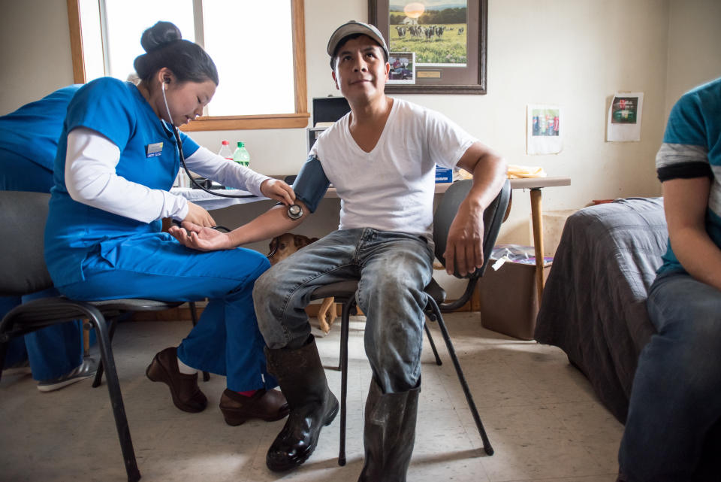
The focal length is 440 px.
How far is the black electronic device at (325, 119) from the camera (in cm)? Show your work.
Edge pixels: (307, 147), (349, 106)
True span ≈ 28.2 cm
Span in pixels = √((349 − 307)² + (147 − 106)²) = 59 px
Distance = focal length × true span ÷ span in pixels = 440 × 28.2 ÷ 59 = 210.3 cm
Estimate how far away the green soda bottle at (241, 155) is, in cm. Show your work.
Edge pixels: (241, 141), (241, 165)
True span ≈ 11.8 cm
Span in pixels = 165 − 141 = 24 px
Distance = focal length × true span ÷ span in pixels = 440 × 11.8 ÷ 24 = 216.3 cm
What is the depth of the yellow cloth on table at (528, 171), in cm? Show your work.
Edge pixels: (507, 172), (545, 172)
True span ≈ 16.5 cm
Span in pixels = 545 − 507 = 38 px
Distance = focal length × true span ÷ span in pixels = 440 × 16.5 ÷ 38 = 191.1 cm
